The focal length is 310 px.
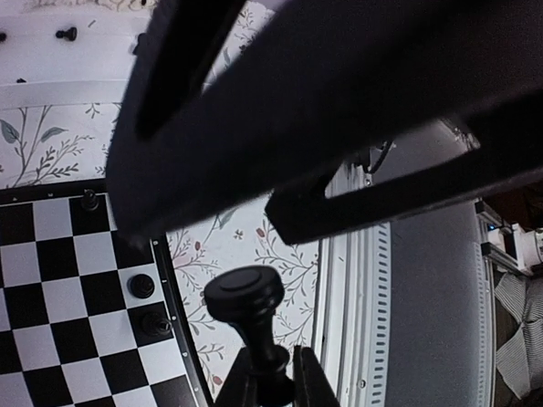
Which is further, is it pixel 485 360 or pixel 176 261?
pixel 485 360

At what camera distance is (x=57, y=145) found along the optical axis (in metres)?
0.23

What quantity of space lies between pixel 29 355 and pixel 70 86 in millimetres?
227

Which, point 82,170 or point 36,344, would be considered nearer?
point 36,344

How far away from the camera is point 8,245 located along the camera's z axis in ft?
0.58

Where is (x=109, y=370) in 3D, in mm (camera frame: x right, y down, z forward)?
(-122, 125, 190)

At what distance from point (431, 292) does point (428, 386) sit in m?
0.15

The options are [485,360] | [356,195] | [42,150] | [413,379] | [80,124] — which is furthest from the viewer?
[485,360]

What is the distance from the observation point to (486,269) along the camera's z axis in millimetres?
614

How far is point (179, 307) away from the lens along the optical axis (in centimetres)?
23.7

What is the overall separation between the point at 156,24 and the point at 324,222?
65mm

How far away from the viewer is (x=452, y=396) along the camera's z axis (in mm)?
410

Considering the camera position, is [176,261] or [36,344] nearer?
[36,344]

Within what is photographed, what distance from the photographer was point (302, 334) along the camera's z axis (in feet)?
1.00

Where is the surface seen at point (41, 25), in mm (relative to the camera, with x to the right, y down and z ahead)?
(-257, -198, 242)

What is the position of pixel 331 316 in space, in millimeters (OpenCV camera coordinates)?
(68, 128, 333)

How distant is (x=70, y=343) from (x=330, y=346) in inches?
10.29

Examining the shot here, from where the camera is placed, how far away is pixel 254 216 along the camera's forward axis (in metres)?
0.32

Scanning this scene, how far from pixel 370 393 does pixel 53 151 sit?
0.44 meters

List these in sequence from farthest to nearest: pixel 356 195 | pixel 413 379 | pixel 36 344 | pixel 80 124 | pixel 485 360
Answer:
1. pixel 485 360
2. pixel 413 379
3. pixel 80 124
4. pixel 36 344
5. pixel 356 195

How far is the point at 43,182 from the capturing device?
219mm

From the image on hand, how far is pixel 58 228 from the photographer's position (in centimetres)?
20.3

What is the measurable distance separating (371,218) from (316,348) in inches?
10.89
